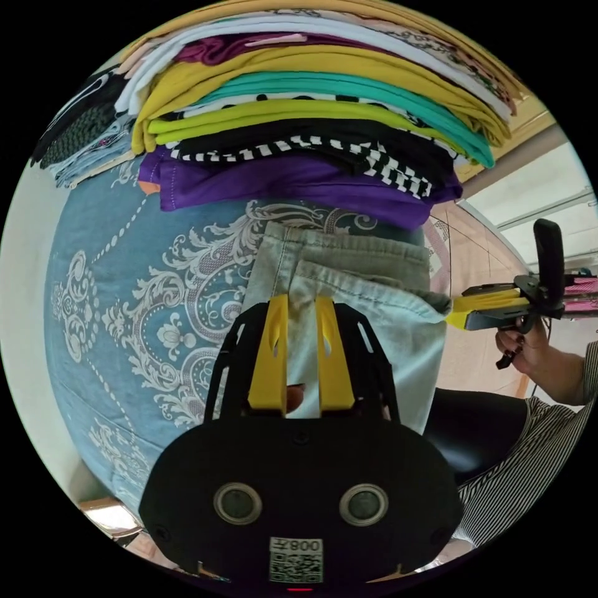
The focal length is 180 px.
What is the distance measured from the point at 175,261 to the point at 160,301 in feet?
0.297

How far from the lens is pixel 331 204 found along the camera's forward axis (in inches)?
11.29

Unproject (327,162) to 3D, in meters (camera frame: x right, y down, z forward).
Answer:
(0.043, -0.235, 0.229)

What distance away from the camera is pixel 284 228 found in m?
0.311

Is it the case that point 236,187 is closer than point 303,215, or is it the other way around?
point 236,187

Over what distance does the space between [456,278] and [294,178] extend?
201.4 centimetres

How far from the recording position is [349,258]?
0.307 meters

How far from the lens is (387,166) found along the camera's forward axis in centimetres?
21.2

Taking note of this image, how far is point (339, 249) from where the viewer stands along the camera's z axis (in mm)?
311

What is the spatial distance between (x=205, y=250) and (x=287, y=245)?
0.161 m

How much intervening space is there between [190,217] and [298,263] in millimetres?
252

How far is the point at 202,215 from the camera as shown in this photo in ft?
0.982

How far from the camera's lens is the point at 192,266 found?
298 millimetres

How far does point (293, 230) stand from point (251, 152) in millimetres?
163

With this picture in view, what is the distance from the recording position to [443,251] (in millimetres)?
1356

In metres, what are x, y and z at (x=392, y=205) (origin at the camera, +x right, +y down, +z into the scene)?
(0.166, -0.182, 0.265)

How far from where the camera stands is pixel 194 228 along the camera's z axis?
29.8 centimetres

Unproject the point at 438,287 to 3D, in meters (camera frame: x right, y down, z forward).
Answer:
(1.302, -0.167, 1.352)

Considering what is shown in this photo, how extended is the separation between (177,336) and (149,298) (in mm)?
107

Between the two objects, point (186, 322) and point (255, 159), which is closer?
point (255, 159)
